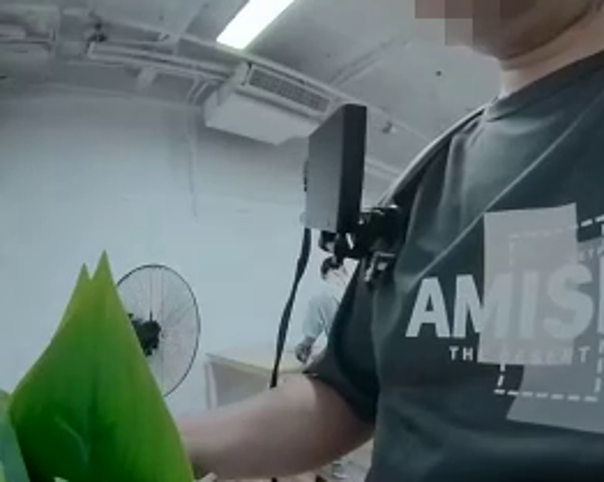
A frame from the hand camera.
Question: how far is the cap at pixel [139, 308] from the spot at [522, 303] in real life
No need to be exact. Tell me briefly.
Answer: I can't find the cap in this picture.

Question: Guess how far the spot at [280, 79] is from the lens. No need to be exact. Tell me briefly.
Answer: Estimated at 2.8 meters.

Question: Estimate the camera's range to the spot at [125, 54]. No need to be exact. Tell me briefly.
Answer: The spot at [125, 54] sits about 2.3 meters away.

